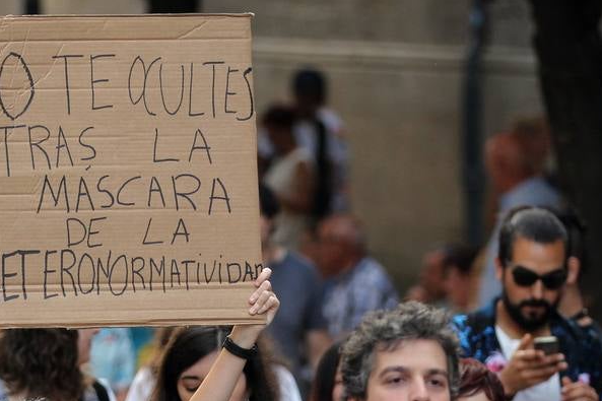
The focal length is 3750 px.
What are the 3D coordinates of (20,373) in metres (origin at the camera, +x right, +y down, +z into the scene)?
(-0.88, 0.54, 11.82)

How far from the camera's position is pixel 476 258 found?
19.4 meters

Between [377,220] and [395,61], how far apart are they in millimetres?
1631

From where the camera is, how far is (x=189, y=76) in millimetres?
9564

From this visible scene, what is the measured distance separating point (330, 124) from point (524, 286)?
1726 centimetres

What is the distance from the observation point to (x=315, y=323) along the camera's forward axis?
708 inches

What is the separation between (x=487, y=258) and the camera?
18100 millimetres

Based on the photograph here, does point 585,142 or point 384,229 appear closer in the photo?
point 585,142

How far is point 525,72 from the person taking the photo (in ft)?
107

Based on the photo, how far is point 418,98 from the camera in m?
35.2

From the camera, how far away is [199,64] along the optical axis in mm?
9558

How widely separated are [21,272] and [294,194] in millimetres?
17389

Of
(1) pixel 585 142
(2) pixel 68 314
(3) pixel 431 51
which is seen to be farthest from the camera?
(3) pixel 431 51

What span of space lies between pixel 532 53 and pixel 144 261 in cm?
2338

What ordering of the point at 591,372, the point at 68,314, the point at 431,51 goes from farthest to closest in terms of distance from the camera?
the point at 431,51, the point at 591,372, the point at 68,314

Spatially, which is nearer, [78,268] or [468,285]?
[78,268]

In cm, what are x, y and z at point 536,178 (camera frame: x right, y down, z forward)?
(128, -12, 2052)

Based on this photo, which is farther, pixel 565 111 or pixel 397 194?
pixel 397 194

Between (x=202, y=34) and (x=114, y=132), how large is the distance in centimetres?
34

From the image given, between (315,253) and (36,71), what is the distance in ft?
41.5

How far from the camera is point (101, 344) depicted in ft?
53.1

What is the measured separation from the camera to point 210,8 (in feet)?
129

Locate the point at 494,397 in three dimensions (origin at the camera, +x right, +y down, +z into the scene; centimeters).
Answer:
(53, 53, 1020)
